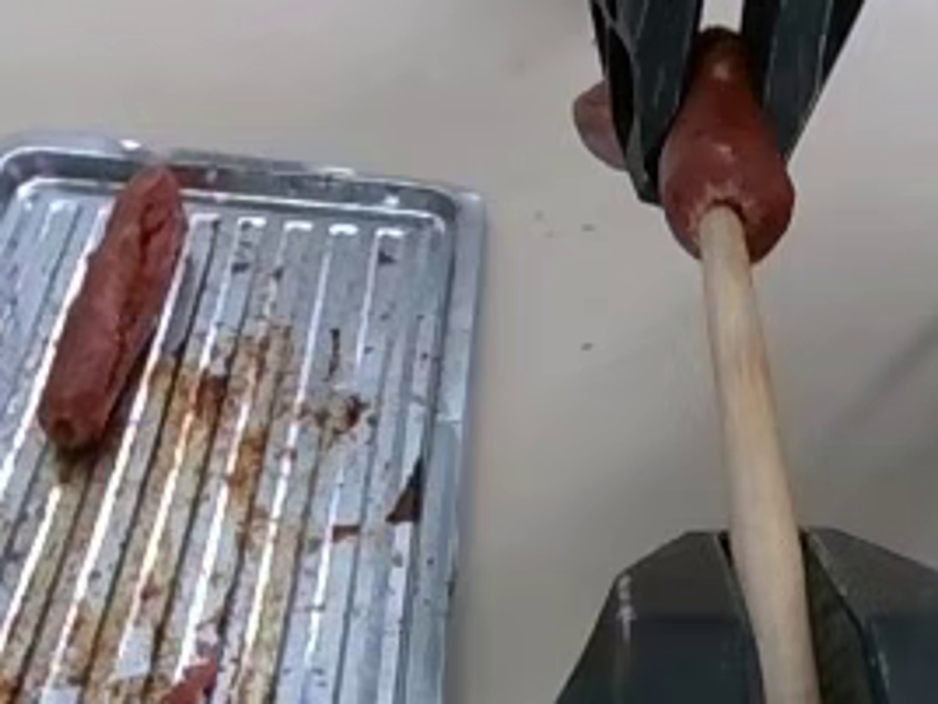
The depth at the sausage seen at (117, 306) is 329 mm.
The sausage seen at (117, 306) has a width of 19 mm.
